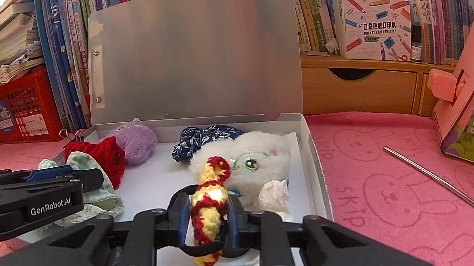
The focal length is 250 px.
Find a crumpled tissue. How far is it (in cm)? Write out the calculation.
Pixel: (273, 193)
Opposite edges: (258, 202), (289, 199)
Span in pixels = √((289 - 258)² + (202 - 199)²) = 31 px
Actual span ≈ 2.3 cm
Distance from the camera = focal length · actual span / span in pixels = 250 · 2.3 / 31 = 18.5 cm
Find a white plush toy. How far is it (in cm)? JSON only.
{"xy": [255, 160], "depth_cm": 20.5}
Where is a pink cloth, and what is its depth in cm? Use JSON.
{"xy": [397, 194], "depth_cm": 18.9}
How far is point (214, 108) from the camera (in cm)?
33.0
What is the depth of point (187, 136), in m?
0.289
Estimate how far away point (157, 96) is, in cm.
34.6
